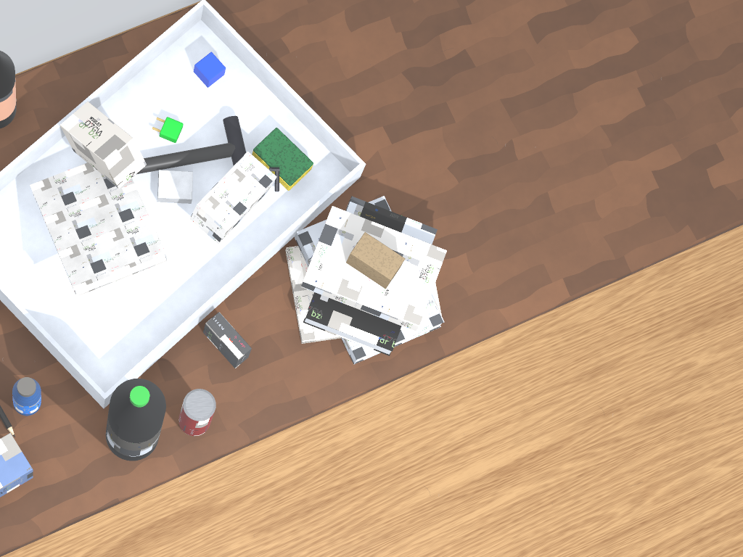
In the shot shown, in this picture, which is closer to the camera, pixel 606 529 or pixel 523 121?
pixel 523 121

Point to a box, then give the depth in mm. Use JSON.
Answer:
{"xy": [375, 260], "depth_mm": 3770}

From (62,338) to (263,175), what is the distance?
429mm

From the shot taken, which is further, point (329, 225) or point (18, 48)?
point (18, 48)

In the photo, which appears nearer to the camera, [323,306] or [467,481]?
[323,306]

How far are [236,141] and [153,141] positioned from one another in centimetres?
14.3

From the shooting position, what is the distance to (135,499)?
452.7 centimetres

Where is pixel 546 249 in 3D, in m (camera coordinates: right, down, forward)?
(0.304, -0.051, 4.004)

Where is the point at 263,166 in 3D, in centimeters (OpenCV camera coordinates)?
(-18.0, -18.8, 386.4)

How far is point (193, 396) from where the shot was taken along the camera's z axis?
371.6 cm

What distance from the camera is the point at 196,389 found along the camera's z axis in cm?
372.4

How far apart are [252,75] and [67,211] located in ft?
1.39

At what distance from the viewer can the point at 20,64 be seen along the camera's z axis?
15.343 ft

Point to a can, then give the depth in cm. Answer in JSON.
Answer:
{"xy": [196, 412], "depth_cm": 371.0}

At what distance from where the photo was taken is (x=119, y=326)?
3863 mm

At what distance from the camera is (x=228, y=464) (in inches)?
179.91

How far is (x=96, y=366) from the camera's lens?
384.0 cm

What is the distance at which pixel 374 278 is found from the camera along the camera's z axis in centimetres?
381.1

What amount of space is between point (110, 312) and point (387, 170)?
1.781 ft
